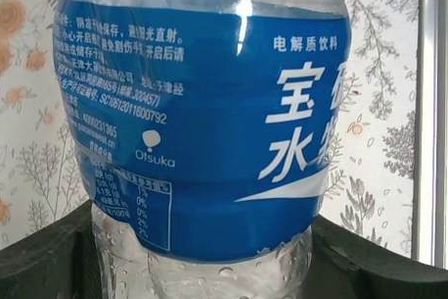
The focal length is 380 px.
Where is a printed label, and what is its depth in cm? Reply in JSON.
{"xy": [201, 113], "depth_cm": 6.0}
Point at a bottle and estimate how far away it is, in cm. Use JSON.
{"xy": [201, 33], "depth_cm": 5.6}
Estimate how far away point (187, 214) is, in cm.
6.7
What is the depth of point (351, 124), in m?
0.308
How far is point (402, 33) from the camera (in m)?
0.316
